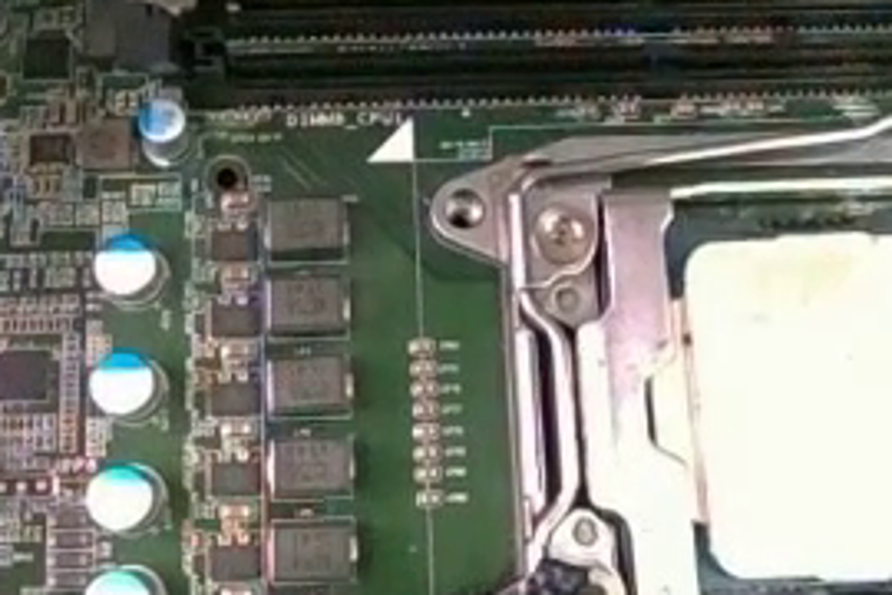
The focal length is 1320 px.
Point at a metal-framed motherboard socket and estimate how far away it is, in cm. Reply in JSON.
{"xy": [579, 388], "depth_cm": 17.1}
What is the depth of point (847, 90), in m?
0.19
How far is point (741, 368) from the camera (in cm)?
17.0
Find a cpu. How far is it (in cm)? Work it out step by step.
Pixel: (850, 401)
Opposite edges: (850, 229), (862, 579)
Apparent span = √((862 − 850)² + (579 − 229)²) = 350 px
Physical span ≈ 4.5 cm
Distance from the camera = focal length × physical span ÷ apparent span = 1320 × 4.5 ÷ 350 = 17.0 cm
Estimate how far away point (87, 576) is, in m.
0.17
